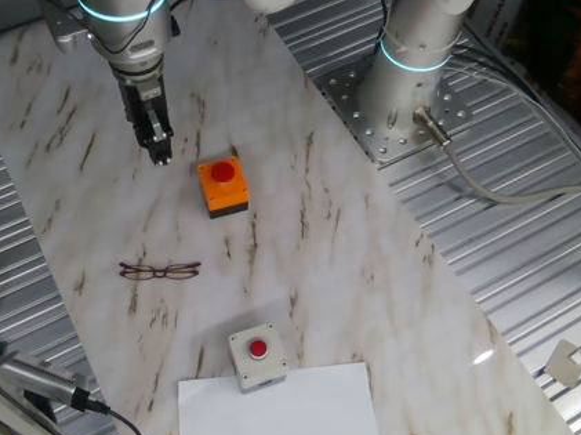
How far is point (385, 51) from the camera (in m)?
1.095
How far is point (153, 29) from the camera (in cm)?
71.8
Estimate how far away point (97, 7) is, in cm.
67.3
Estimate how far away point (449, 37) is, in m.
1.031
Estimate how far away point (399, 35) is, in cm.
104.1
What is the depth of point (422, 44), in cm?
103.2
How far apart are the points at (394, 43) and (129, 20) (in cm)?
53.1
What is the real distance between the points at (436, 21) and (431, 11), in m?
0.022
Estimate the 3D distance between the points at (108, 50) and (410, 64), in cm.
55.6
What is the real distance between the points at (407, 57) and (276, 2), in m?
0.477
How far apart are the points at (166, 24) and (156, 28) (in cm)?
2.1
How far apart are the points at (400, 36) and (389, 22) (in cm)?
3.2
